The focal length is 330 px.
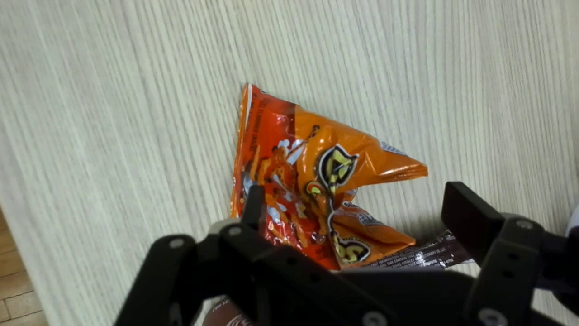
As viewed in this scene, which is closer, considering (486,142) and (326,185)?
(326,185)

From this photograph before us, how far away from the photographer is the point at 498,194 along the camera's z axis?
0.27 metres

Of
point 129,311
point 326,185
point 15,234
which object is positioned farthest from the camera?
point 15,234

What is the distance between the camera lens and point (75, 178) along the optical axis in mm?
208

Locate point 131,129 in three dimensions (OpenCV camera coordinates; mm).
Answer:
(-102, -21, 211)

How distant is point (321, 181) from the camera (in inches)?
7.22

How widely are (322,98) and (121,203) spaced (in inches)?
5.96

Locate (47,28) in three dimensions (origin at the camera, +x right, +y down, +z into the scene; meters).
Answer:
(-0.144, -0.079, 0.196)

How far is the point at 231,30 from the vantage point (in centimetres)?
21.6

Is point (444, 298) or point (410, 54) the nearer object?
point (444, 298)

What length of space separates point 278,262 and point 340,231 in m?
0.10

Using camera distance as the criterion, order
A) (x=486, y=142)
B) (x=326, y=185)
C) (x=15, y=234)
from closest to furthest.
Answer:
(x=326, y=185) < (x=15, y=234) < (x=486, y=142)

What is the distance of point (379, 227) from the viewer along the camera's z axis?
7.40 inches

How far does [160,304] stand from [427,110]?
227 mm

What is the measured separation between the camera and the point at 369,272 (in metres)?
0.10

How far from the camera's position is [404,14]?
23.7 centimetres

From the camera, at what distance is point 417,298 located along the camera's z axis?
0.09 metres

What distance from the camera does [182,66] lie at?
8.37 inches

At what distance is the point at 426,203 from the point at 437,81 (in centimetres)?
9.4

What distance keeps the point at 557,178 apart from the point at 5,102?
1.327 feet

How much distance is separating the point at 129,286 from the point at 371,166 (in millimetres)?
177

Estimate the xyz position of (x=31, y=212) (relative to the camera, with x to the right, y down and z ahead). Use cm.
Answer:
(-16.1, 3.1, 20.5)

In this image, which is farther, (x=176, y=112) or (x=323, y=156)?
(x=176, y=112)
